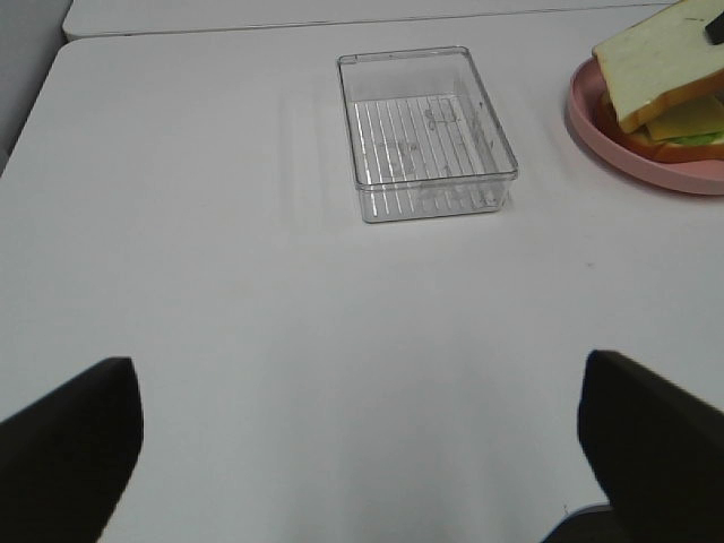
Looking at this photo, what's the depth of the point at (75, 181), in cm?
51.5 centimeters
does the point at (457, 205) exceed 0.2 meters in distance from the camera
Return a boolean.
True
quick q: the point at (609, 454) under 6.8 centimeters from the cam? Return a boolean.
False
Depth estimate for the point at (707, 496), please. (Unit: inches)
3.2 inches
